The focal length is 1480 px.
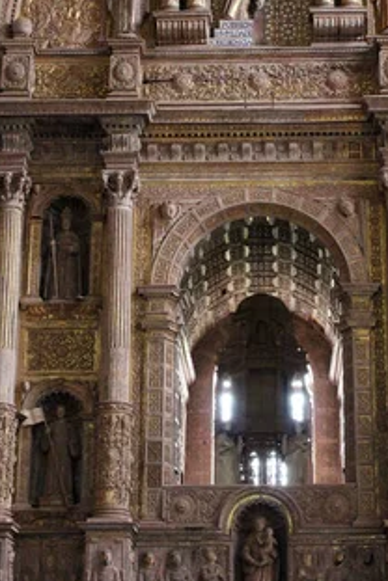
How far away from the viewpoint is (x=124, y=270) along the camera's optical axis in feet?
77.8

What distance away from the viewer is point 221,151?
24.4 metres

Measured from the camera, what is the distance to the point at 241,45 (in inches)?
981

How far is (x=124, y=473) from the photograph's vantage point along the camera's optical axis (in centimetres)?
2268

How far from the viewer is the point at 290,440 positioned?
39.5m

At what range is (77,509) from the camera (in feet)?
75.5

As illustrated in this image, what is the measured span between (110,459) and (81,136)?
5567mm

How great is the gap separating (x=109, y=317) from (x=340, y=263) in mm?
3858

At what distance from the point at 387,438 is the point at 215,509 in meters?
2.85

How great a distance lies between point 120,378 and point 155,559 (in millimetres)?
2775

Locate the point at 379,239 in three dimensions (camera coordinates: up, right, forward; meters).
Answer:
(0.83, 3.02, 23.98)

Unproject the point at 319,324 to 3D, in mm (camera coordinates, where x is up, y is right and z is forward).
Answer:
(-814, 2972, 35005)

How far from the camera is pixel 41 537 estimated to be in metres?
22.9

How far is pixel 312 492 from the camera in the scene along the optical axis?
22.9m

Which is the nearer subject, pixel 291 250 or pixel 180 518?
pixel 180 518

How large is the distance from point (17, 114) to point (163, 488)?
653 centimetres

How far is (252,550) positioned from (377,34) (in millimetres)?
8719

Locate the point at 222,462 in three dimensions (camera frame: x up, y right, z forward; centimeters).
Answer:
(-462, 78, 4021)

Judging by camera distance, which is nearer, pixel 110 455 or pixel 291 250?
pixel 110 455

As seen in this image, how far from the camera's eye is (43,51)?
24999 millimetres
